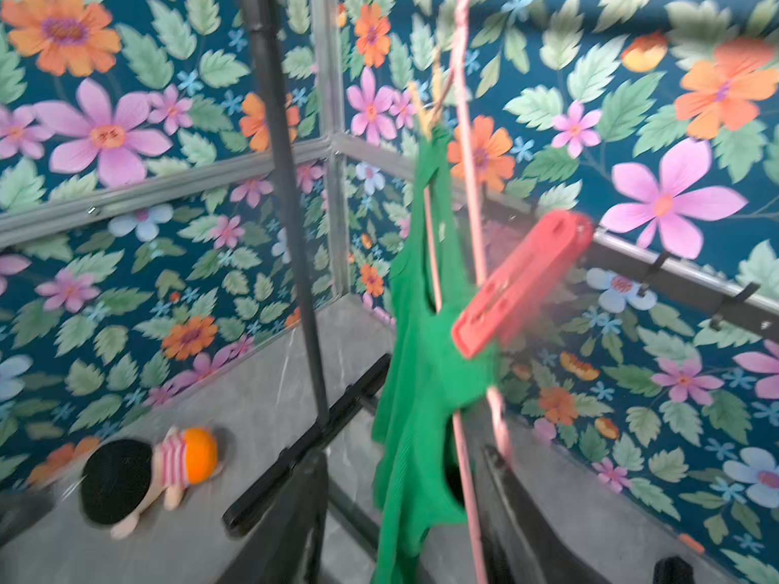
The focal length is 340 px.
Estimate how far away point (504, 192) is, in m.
0.543
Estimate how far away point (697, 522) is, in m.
0.546
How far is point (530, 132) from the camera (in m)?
0.481
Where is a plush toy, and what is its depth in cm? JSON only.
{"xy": [132, 471], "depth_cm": 51.4}
